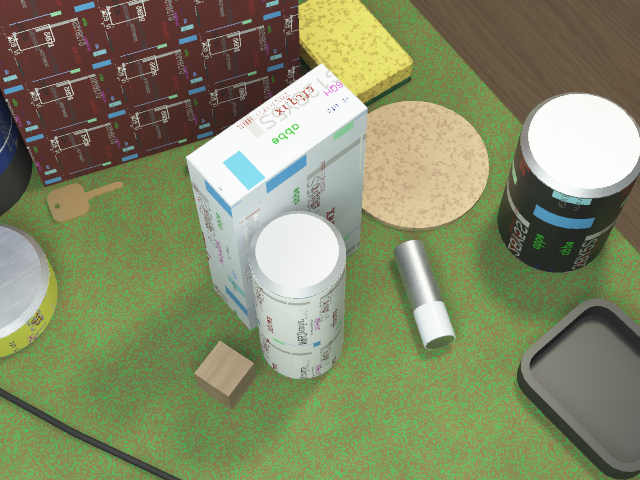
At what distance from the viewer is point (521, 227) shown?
0.71 m

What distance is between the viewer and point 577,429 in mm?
679

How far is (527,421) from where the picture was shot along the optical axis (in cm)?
70.0

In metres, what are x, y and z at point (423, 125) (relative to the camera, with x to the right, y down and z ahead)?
(0.073, -0.081, 0.795)

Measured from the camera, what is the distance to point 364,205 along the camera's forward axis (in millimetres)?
765

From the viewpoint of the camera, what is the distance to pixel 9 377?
0.71 m

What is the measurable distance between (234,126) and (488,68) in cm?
126.3

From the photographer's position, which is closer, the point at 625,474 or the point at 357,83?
the point at 625,474

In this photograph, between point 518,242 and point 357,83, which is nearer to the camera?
point 518,242

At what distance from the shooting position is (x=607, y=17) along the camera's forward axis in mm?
1847

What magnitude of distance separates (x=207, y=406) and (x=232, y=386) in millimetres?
32

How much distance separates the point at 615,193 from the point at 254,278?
0.716ft

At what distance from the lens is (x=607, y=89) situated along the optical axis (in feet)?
5.85

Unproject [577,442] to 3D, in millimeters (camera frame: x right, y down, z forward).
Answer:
(158, 124, 686)

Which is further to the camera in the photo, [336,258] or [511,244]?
[511,244]

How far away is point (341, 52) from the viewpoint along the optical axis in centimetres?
79.8

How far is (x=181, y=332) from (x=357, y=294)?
118mm
